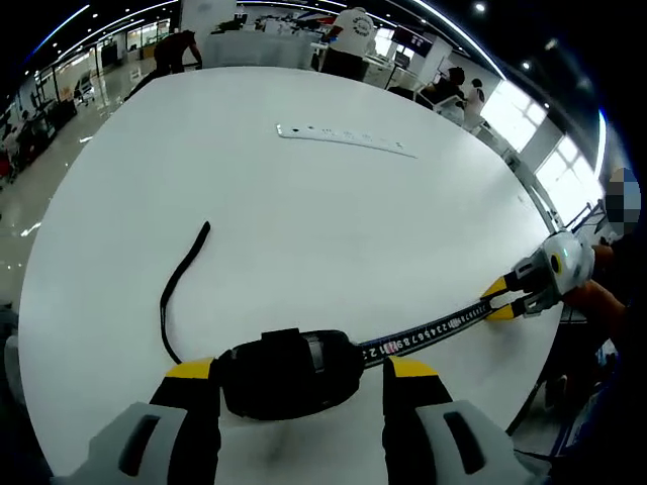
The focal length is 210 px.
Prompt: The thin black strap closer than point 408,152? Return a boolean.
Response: true

